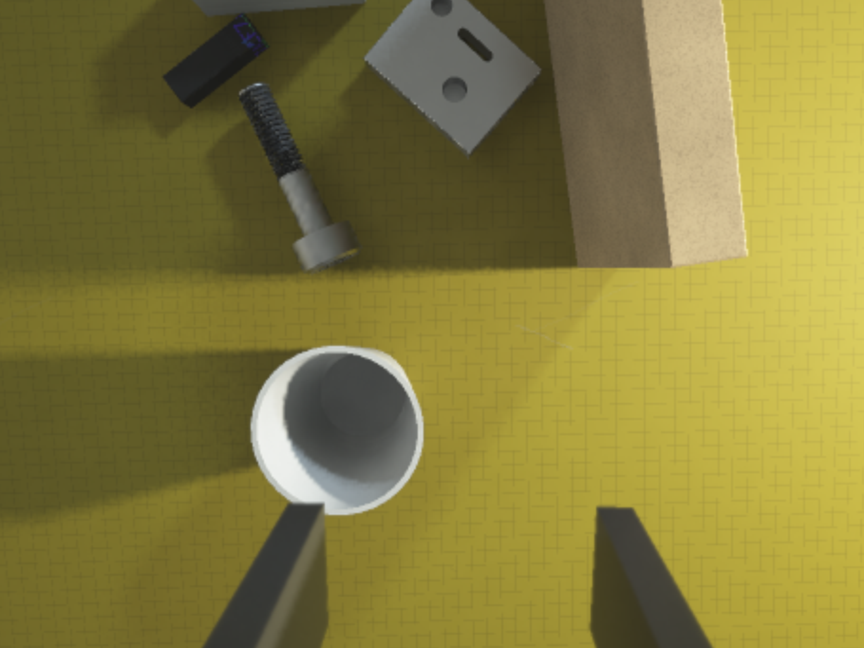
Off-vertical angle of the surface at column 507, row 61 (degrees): 90°
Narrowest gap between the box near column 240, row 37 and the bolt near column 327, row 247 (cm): 2.0 centimeters
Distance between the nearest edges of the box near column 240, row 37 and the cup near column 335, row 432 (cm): 17.4 centimeters
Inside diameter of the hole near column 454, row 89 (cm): 1.5 centimeters
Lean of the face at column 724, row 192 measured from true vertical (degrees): 90°
